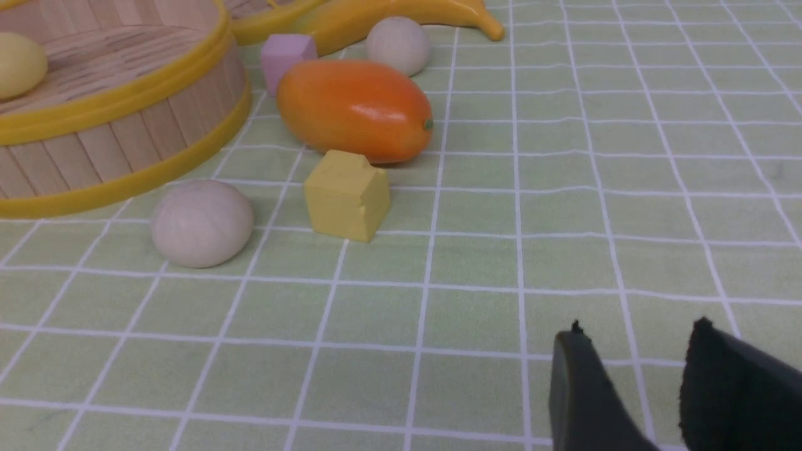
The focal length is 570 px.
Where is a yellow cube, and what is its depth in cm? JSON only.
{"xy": [346, 185], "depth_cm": 30.2}
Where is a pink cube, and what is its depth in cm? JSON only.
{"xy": [288, 49], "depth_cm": 42.2}
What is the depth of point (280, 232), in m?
0.331
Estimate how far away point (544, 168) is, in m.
0.359
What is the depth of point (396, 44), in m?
0.435
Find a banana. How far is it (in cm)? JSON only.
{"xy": [338, 24], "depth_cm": 48.6}
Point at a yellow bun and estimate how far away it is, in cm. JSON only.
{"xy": [23, 57], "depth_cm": 39.6}
